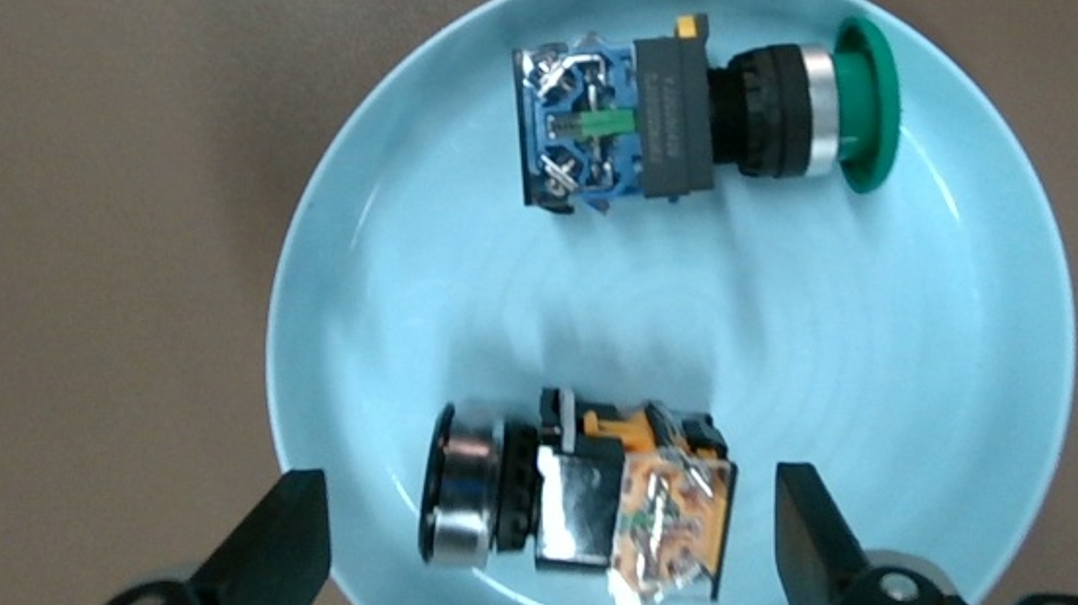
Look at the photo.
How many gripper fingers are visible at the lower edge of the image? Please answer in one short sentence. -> Two gripper fingers are visible.
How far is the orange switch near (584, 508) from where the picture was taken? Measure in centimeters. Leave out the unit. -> 16.4
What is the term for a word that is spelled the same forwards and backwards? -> A palindrome
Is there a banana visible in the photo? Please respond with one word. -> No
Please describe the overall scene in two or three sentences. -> A round, light blue dish rests on a brownish surface and holds two electrical components that resemble push-button switches. The upper component has a green cap and a blue section, while the lower one has a metallic collar and an orange section under clear plastic. Dark gripper fingers extend into view from the bottom of the image.
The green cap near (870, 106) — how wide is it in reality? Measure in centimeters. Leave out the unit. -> 1.2
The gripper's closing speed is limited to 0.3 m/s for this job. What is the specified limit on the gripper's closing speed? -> 0.3 m/s
